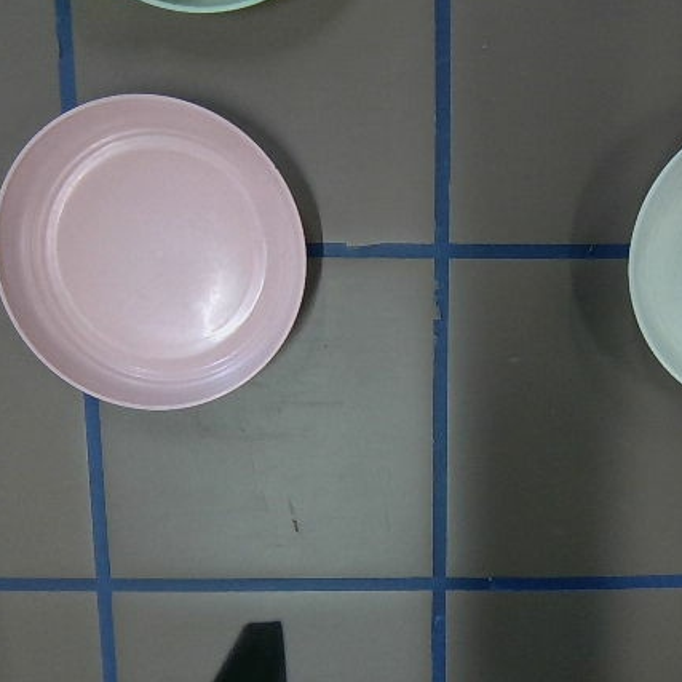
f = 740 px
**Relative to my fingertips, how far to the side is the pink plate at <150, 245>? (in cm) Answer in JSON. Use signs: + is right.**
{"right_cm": -21.4}

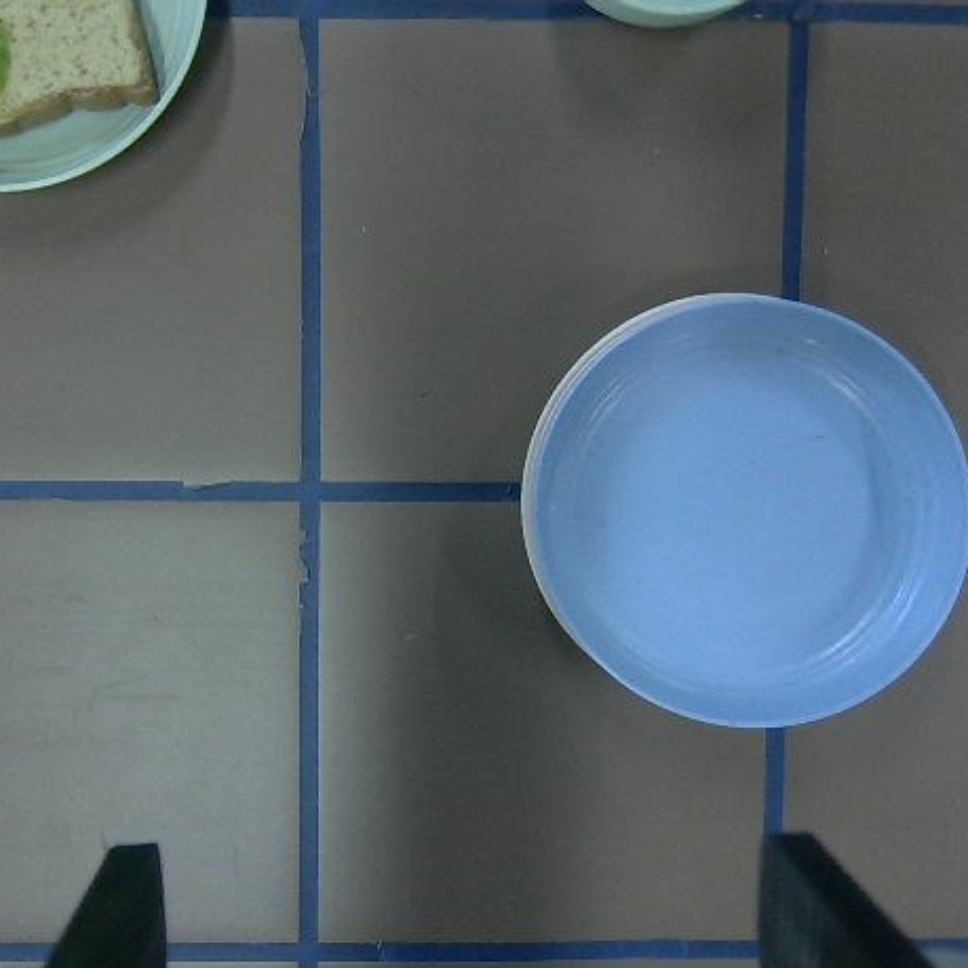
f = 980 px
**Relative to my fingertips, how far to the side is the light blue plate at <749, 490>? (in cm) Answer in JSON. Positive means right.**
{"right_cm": 17.2}

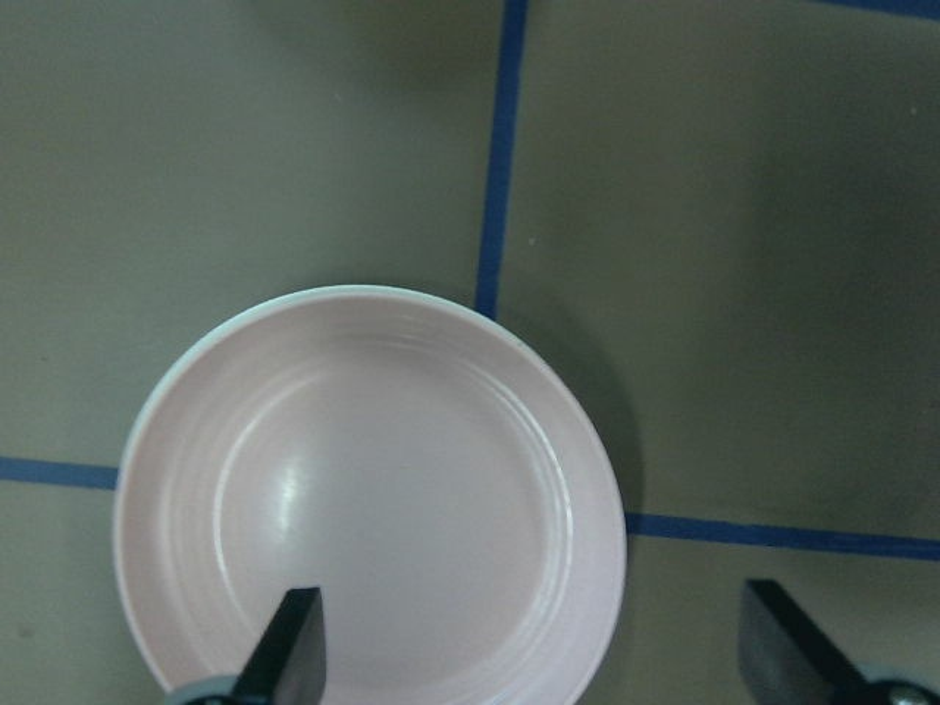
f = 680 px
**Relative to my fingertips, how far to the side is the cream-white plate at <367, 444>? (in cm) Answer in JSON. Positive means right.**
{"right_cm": -6.0}

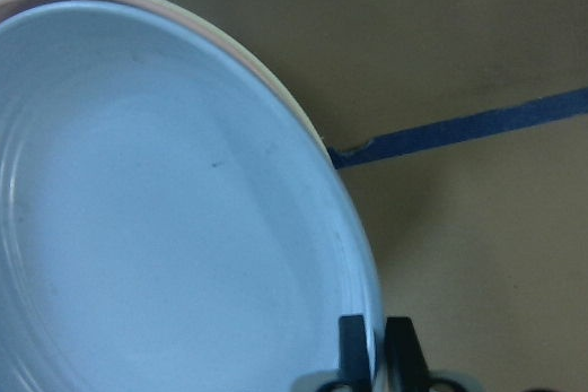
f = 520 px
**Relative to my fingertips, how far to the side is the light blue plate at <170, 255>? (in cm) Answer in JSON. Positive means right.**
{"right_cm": -7.8}

